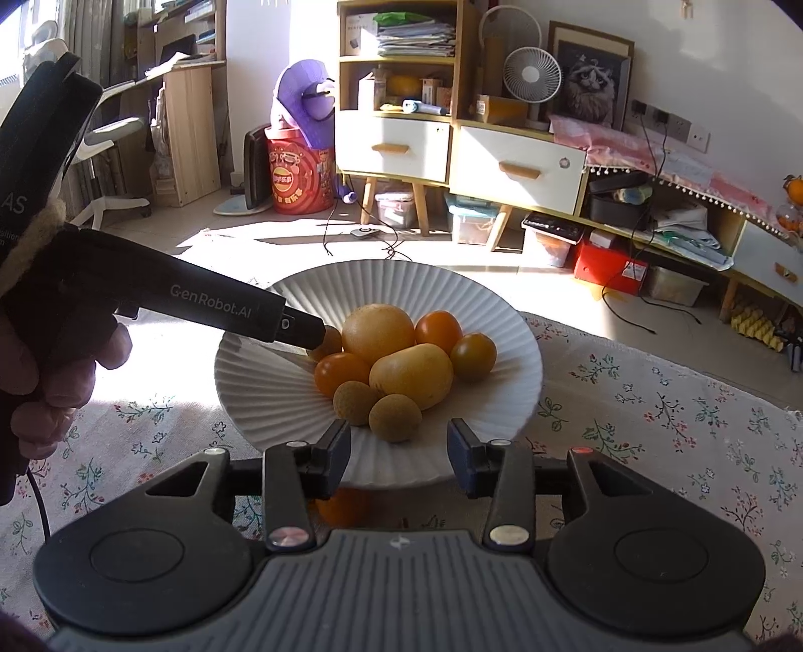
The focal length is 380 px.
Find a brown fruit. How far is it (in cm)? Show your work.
Position in the image: (377, 331)
Opposite edges: (343, 346), (408, 316)
Size in the image = sqrt((408 - 343)^2 + (346 - 316)^2) = 72 px
Physical size: about 4.7 cm
Distance from the camera = focal length * physical size / size in the image = 380 * 4.7 / 72 = 24.8 cm
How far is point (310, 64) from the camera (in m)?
1.00
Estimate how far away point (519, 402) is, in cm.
20.0
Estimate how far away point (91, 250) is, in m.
0.08
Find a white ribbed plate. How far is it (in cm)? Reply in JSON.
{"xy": [269, 394], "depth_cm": 21.1}
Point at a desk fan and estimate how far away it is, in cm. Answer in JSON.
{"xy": [533, 77], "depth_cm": 82.4}
